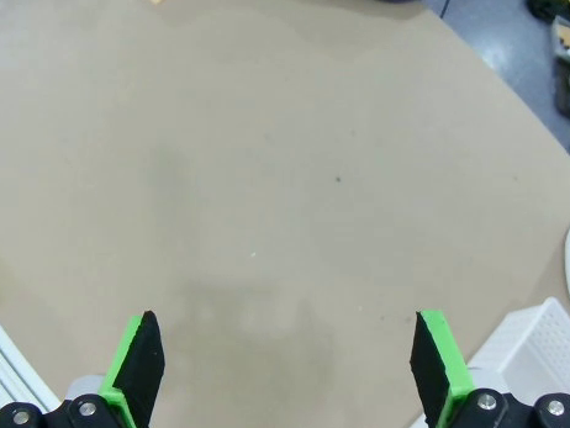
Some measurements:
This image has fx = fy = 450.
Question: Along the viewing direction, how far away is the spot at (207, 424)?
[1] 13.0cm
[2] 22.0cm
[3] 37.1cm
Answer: [3]

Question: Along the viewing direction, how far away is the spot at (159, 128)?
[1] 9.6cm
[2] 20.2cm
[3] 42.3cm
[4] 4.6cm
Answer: [3]

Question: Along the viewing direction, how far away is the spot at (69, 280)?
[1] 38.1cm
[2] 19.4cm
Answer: [1]

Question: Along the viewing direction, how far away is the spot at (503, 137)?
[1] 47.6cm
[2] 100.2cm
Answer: [1]

